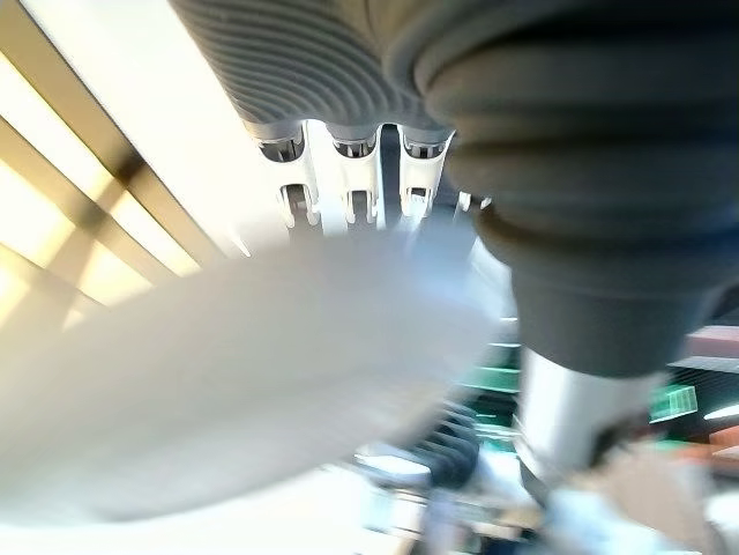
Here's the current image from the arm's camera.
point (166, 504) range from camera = 4.5 in
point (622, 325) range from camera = 3.0 in
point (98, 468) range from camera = 4.3 in
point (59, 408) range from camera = 4.0 in
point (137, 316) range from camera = 3.9 in
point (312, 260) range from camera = 4.1 in
